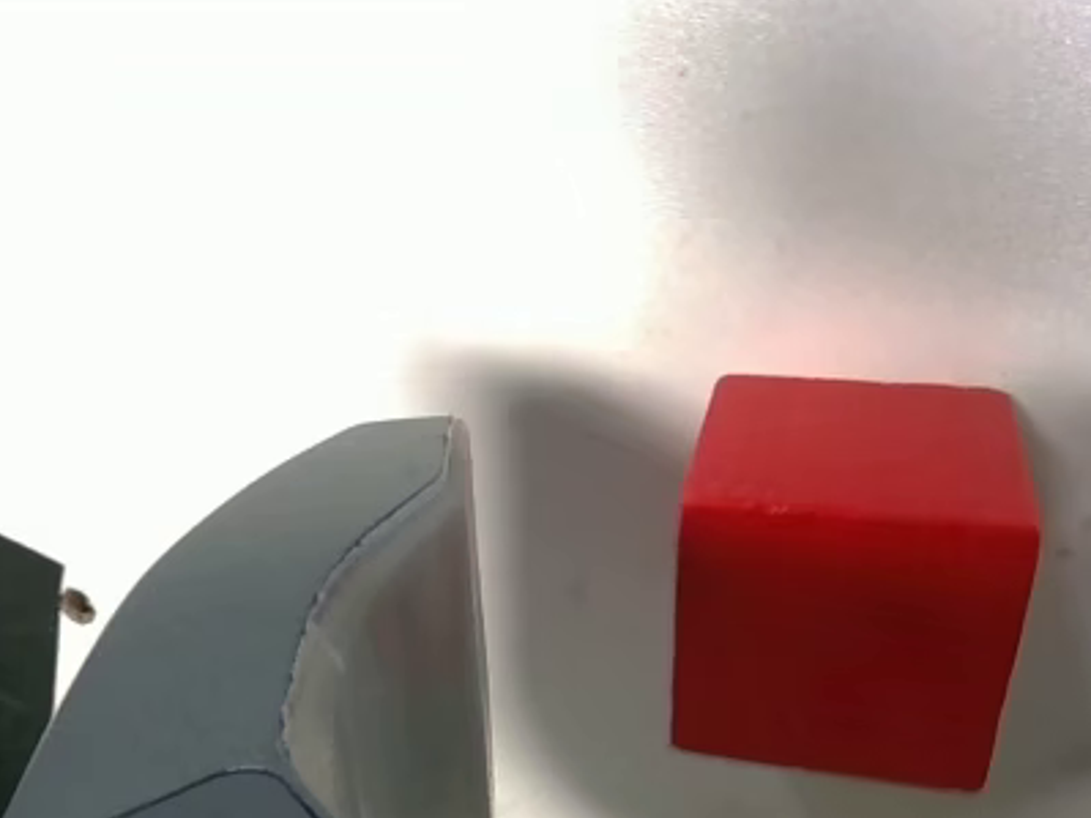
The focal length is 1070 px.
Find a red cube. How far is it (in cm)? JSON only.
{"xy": [854, 575], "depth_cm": 12.3}
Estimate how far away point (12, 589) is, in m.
0.233
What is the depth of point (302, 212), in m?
0.167
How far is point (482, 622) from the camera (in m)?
0.195
